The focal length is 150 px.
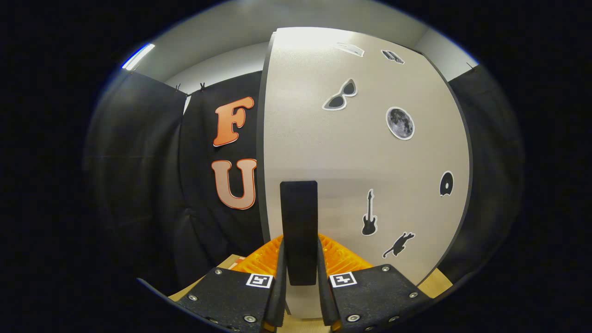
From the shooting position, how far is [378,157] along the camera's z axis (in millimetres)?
152

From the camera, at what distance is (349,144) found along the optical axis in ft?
0.50

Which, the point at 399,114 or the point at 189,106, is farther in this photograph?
the point at 189,106

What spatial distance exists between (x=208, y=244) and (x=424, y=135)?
4.058 ft

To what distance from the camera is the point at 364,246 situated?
0.516 ft

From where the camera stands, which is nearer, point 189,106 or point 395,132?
point 395,132

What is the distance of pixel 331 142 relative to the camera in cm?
15.3

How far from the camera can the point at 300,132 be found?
0.508 ft

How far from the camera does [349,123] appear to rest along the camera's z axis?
0.496 ft

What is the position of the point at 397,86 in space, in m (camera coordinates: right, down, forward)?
(0.132, -0.135, 0.142)

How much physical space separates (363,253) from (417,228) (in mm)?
89

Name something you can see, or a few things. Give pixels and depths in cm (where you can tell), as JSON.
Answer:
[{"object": "shoe cabinet door", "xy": [369, 157], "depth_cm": 15.2}, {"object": "black cloth wall", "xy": [152, 176]}, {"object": "black upright handle", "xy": [299, 207], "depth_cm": 12.0}]

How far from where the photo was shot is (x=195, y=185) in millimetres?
804

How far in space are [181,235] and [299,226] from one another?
109.4 centimetres

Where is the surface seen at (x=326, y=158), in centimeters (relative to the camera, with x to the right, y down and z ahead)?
(2.7, -1.6, 15.5)

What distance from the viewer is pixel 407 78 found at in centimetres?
13.8

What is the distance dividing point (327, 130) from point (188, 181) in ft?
3.29
